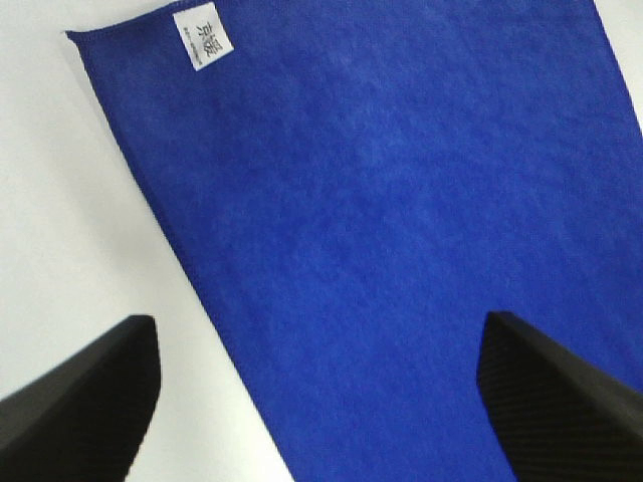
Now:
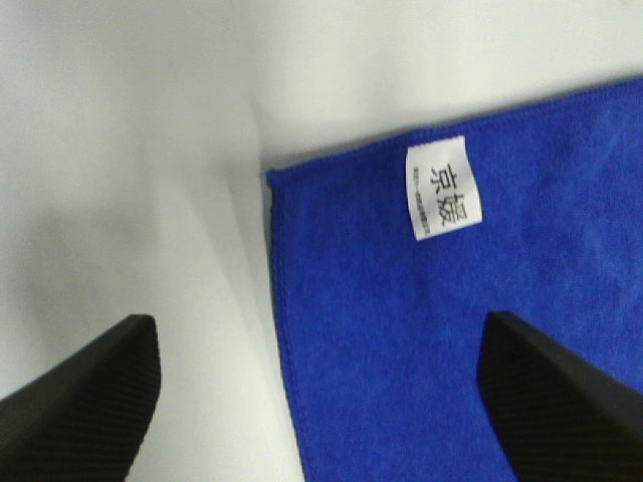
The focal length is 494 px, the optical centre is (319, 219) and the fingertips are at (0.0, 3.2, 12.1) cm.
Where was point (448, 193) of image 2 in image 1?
[207, 37]
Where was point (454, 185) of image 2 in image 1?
[211, 31]
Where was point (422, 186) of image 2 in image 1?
[193, 38]
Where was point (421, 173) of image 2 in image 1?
[190, 30]
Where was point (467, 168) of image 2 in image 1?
[218, 20]
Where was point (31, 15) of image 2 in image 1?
out of view
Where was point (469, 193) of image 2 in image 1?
[220, 33]
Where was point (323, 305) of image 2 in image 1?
[148, 125]
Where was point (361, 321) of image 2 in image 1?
[179, 133]
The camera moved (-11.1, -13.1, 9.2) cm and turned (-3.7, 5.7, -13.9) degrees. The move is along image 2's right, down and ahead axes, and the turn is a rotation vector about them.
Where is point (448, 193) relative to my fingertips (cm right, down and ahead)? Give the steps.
Match in image 1: (207, 37)
Lens distortion: small
Without the rotation = (207, 37) rotated by (3.7, -5.7, 13.9) degrees = (205, -34)
Shift in x = 205 - 448 = -243 px
Pixels from centre = 205 - 319 = -114 px
Depth = (focal length * move right - pixels from centre * move ahead) / shift = (494 * (-11.1) - (-114) * 9.2) / (-243) = (-5483.4 - (-1048.8)) / (-243) = -4434.6 / (-243) = 18.2 cm
Right of the camera = (x - centre x) * depth / focal length = (448 - 319) * 18.2 / 494 = 4.8 cm
Down from the camera = (y - centre y) * depth / focal length = (193 - 219) * 18.2 / 494 = -1.0 cm
From the fingertips = (right, down, depth) - fingertips = (4.8, -1.0, 18.2) - (0.0, 3.2, 12.1) = (4.8, -4.2, 6.1) cm
Between the fingers? no
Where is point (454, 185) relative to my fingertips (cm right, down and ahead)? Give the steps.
Match in image 1: (211, 31)
Lens distortion: small
Without the rotation = (211, 31) rotated by (3.7, -5.7, 13.9) degrees = (210, -39)
Shift in x = 210 - 454 = -244 px
Pixels from centre = 210 - 319 = -109 px
Depth = (focal length * move right - pixels from centre * move ahead) / shift = (494 * (-11.1) - (-109) * 9.2) / (-244) = (-5483.4 - (-1002.8)) / (-244) = -4480.6 / (-244) = 18.4 cm
Right of the camera = (x - centre x) * depth / focal length = (454 - 319) * 18.4 / 494 = 5.0 cm
Down from the camera = (y - centre y) * depth / focal length = (185 - 219) * 18.4 / 494 = -1.3 cm
From the fingertips = (right, down, depth) - fingertips = (5.0, -1.3, 18.4) - (0.0, 3.2, 12.1) = (5.0, -4.5, 6.3) cm
Between the fingers? no
